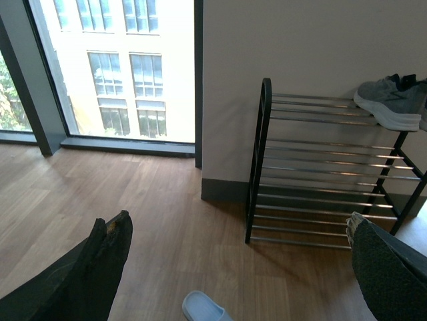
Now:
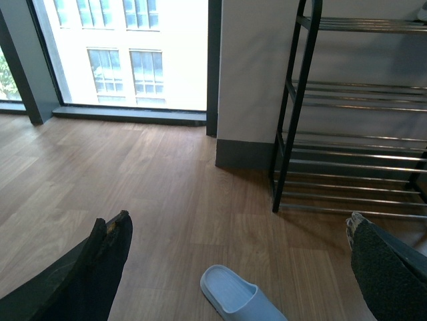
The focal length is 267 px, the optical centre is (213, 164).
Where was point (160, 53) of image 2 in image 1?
[159, 57]
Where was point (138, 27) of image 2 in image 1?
[138, 31]
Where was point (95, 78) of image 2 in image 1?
[95, 80]
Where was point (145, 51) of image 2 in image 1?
[144, 54]
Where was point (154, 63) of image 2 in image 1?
[153, 65]
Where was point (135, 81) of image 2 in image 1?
[135, 84]
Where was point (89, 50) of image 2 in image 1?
[89, 53]
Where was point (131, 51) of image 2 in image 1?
[130, 55]
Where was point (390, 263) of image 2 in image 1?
on the gripper
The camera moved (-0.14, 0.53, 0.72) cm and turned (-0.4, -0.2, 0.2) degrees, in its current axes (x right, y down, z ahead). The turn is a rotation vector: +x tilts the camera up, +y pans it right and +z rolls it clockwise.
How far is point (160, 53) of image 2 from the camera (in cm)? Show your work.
Same point in image 1: (159, 57)
Lens distortion: small
Without the rotation = (159, 57) rotated by (0.4, 0.2, -0.2) degrees = (159, 55)
Shift in y = 55 − 53 = 2 px, too small to triangulate
Depth ≈ 126.8 cm
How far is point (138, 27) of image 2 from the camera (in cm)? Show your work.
Same point in image 1: (138, 31)
Lens distortion: small
Without the rotation = (138, 31) rotated by (0.4, 0.2, -0.2) degrees = (138, 29)
Shift in y = 29 − 27 = 2 px, too small to triangulate
Depth ≈ 121.5 cm
